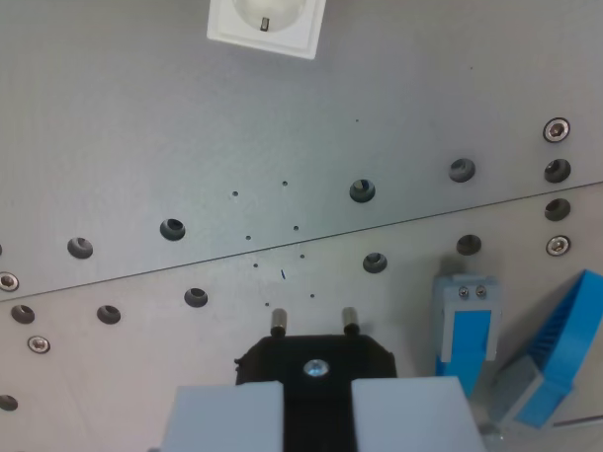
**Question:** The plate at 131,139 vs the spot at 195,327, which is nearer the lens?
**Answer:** The plate at 131,139

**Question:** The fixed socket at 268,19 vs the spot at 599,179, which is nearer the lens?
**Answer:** The fixed socket at 268,19

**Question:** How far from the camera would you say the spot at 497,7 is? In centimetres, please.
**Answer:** 37.2 centimetres

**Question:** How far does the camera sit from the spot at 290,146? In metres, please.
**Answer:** 0.408 metres

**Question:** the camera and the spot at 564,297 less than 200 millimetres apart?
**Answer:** No

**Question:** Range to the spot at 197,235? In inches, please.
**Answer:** 17.2 inches

